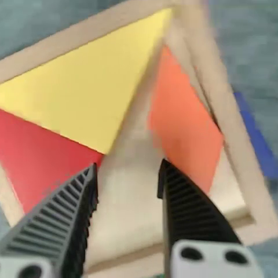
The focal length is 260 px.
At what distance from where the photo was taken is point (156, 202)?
0.133 meters

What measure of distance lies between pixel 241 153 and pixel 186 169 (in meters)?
0.027

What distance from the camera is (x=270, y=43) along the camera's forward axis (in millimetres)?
126

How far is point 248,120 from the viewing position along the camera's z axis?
12.8cm

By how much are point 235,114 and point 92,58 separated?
7.0cm

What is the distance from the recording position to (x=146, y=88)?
4.81 inches

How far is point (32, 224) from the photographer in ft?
0.281

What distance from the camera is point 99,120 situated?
0.124 m

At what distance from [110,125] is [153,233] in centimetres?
6.0

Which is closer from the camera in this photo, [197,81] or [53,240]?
[53,240]

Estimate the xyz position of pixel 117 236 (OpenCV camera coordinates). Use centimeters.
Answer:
(-1.1, 5.1, 13.7)

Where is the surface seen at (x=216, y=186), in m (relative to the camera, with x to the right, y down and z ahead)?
(0.038, 0.024, 0.132)

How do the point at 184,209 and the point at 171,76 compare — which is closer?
the point at 184,209

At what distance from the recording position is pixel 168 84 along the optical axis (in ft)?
0.400

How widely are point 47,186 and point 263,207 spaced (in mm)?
107

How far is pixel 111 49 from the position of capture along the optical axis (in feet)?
0.390

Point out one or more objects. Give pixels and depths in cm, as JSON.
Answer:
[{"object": "square wooden tray", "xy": [55, 49], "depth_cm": 12.0}]
